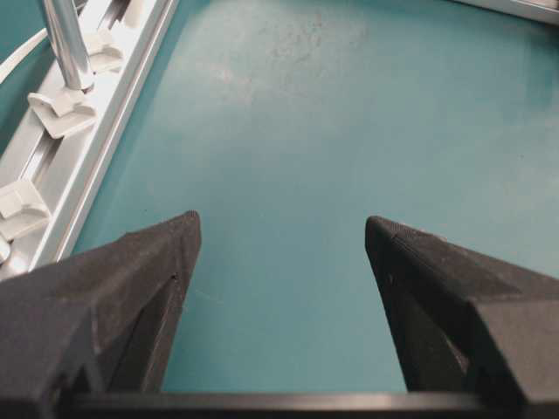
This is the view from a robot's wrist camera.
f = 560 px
Distance of point (x=215, y=349) from the lens, in millimeters? Digits only. Answer: 212
What's the distance to point (x=43, y=72) from the camera position, in millimeters? Digits only. Answer: 259
Determine whether point (x=58, y=202) is located at a distance greater than 400 millimetres from the camera. Answer: No.
Looking at this photo, what's the depth of point (x=150, y=49), in millimeters? Digits only. Answer: 259
